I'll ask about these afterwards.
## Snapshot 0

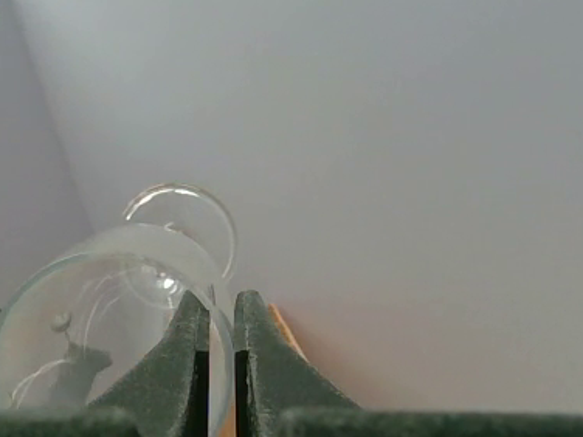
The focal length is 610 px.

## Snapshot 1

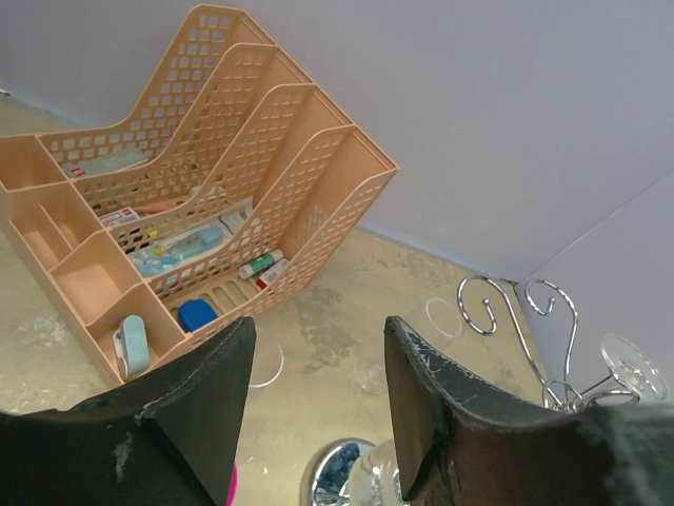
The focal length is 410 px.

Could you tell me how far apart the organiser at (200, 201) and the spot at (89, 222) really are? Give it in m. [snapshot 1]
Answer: 0.137
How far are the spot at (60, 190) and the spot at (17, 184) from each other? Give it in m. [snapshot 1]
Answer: 0.068
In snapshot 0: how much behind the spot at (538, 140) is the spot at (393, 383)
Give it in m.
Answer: 0.184
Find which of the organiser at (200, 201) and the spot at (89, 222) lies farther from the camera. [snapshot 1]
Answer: organiser at (200, 201)
